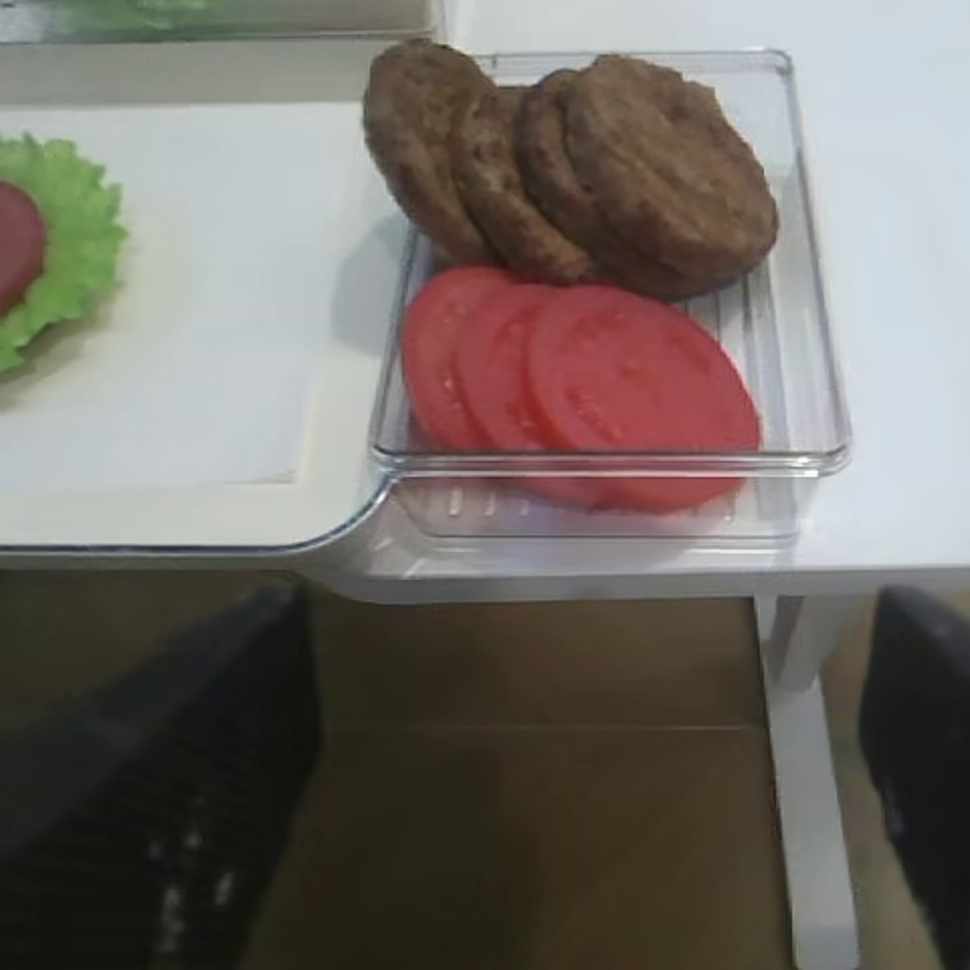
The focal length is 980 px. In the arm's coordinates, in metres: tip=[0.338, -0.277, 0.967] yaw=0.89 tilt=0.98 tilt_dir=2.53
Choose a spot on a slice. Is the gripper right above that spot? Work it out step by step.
Slice: at (439, 312)
Going straight down, the gripper lands at: (650, 899)
Gap right in the picture ≈ -0.056 m
Gap up in the picture ≈ 0.155 m
Picture right, in the arm's axes = (cos(yaw), sin(yaw)) = (cos(0.89), sin(0.89)) = (0.629, 0.777)
Picture up, in the arm's axes = (-sin(yaw), cos(yaw)) = (-0.777, 0.629)
Move = gap right × picture right + gap up × picture up = -0.056 × (0.629, 0.777) + 0.155 × (-0.777, 0.629) = (-0.156, 0.054) m
Target = tip + move = (0.338, -0.277) + (-0.156, 0.054) = (0.182, -0.223) m
Length of the move = √((-0.156)² + 0.054²) = 0.165 m
Lined up (within 0.02 m)? 0.165 ≥ 0.02, so no
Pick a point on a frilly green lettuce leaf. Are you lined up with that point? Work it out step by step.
Frilly green lettuce leaf: at (71, 192)
Going straight down, the gripper lands at: (650, 899)
Gap right in the picture ≈ -0.204 m
Gap up in the picture ≈ 0.239 m
Picture right, in the arm's axes = (cos(yaw), sin(yaw)) = (cos(0.89), sin(0.89)) = (0.629, 0.777)
Picture up, in the arm's axes = (-sin(yaw), cos(yaw)) = (-0.777, 0.629)
Move = gap right × picture right + gap up × picture up = -0.204 × (0.629, 0.777) + 0.239 × (-0.777, 0.629) = (-0.314, -0.008) m
Target = tip + move = (0.338, -0.277) + (-0.314, -0.008) = (0.024, -0.285) m
Length of the move = √((-0.314)² + (-0.008)²) = 0.314 m
Lined up (within 0.02 m)? 0.314 ≥ 0.02, so no
